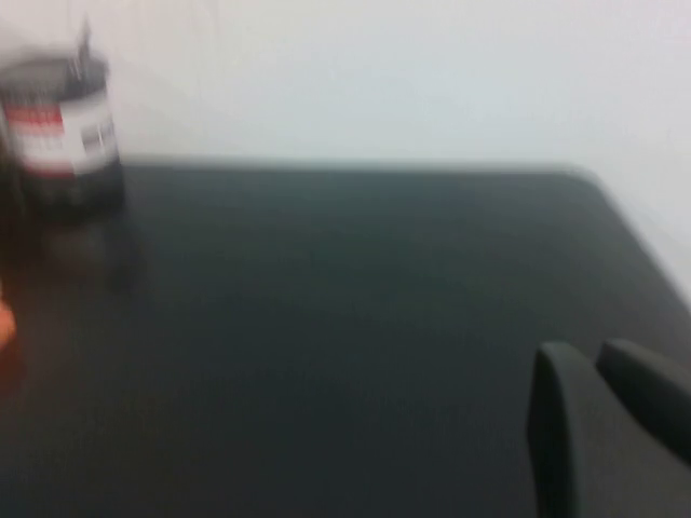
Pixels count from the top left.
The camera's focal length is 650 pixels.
The pen holder at (x=61, y=130) or the spot at (x=207, y=391), which one's closer?
The spot at (x=207, y=391) is the nearer one.
The spot at (x=259, y=383) or the spot at (x=121, y=165), which one's closer?
The spot at (x=259, y=383) is the nearer one.
The spot at (x=526, y=485) or the spot at (x=622, y=175), which one's closer?
The spot at (x=526, y=485) is the nearer one.
The spot at (x=292, y=288) or the spot at (x=525, y=86), which one's closer?
The spot at (x=292, y=288) is the nearer one.
What's the distance between the pen holder at (x=61, y=130) and the spot at (x=525, y=86)?
Close to 38.9 cm.
what's the real distance the spot at (x=622, y=175) to the spot at (x=207, y=391)
Around 45.9 cm, point to point.
